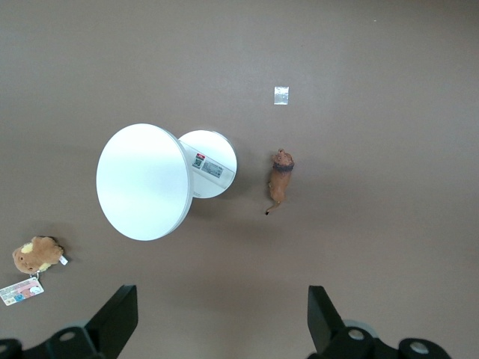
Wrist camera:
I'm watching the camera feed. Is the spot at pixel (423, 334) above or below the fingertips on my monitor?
below
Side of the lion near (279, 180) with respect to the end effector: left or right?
right
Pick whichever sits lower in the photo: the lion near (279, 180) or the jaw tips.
the jaw tips
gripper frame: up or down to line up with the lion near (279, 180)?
up
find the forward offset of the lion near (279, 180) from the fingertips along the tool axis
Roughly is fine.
31 centimeters
